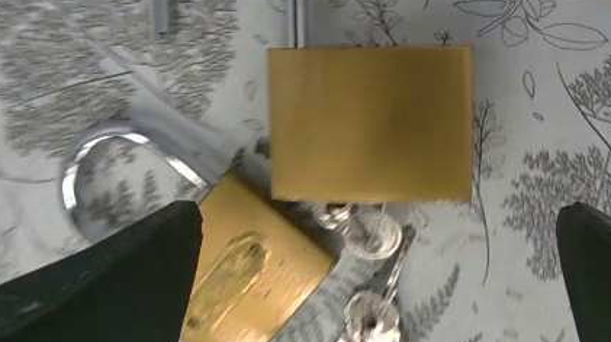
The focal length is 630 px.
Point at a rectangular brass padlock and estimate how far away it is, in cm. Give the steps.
Location: (369, 103)
Edges: (270, 124), (472, 124)
Span in the image = 472 − 270 = 202 px
Actual span ≈ 6.4 cm
Distance = focal length × actual span / span in the image = 630 × 6.4 / 202 = 20.0 cm
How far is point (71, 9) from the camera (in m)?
0.225
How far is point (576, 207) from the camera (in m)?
0.140
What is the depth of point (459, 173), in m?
0.196
